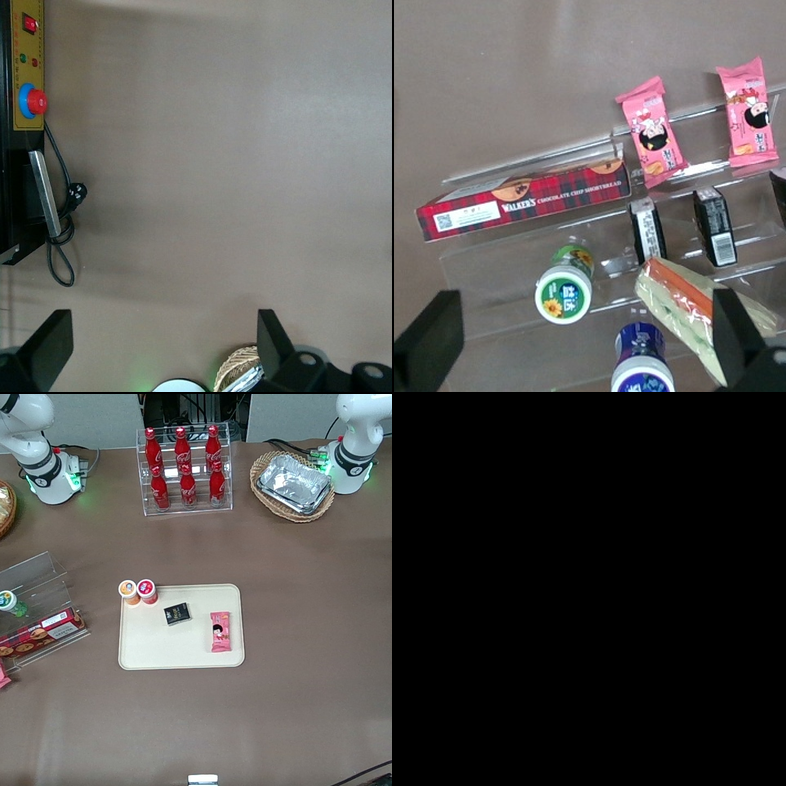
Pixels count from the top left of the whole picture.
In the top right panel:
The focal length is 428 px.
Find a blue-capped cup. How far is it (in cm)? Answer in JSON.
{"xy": [643, 383], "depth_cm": 35.9}
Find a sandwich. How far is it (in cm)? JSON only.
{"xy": [692, 307], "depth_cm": 38.0}
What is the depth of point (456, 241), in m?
0.583
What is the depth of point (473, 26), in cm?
56.2
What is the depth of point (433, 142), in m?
0.576
